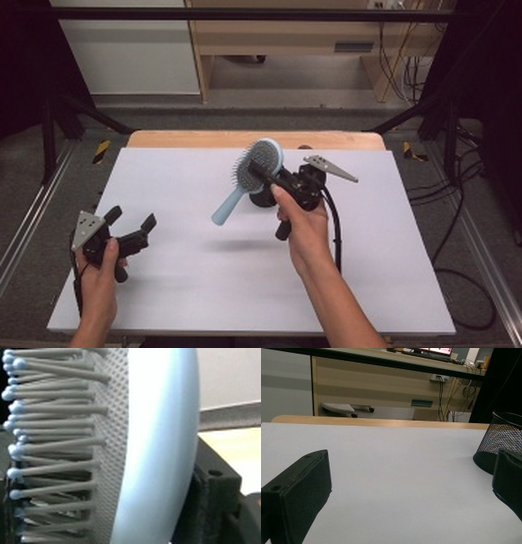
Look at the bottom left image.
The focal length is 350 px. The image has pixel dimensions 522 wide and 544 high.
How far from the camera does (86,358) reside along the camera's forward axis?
0.268ft

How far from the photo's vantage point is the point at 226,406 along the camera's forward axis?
163.7 cm

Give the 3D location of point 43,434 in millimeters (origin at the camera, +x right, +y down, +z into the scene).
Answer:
(-20, -3, 78)

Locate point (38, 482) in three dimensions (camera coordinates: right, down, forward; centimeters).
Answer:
(-2.1, 0.9, 7.8)

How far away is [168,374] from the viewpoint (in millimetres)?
67

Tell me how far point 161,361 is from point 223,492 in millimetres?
34

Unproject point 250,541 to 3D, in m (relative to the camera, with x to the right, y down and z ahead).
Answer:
(0.022, 0.018, 0.073)

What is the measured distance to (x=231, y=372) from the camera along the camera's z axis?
1.517m

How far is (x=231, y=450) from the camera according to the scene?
19.37 inches

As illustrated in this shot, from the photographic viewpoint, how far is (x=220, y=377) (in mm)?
1555

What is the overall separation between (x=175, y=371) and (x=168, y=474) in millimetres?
20

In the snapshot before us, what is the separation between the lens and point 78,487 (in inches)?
3.05

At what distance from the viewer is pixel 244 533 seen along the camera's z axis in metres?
0.077

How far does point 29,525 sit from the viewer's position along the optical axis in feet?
0.259
